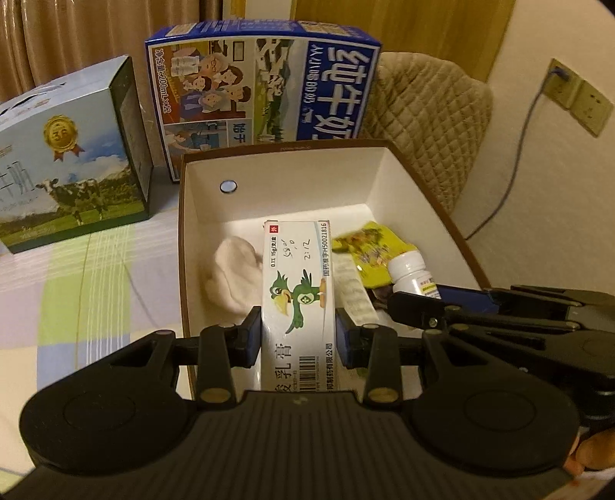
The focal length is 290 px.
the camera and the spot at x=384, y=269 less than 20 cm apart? No.
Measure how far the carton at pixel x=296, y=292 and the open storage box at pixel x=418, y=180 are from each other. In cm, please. Around 22.2 cm.
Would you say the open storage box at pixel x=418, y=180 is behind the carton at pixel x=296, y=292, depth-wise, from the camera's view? Yes.
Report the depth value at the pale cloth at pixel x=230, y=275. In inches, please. Around 10.3 in.
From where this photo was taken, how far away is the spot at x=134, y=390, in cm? Around 5.5 cm.
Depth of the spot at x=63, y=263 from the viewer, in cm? Around 29.8 cm.
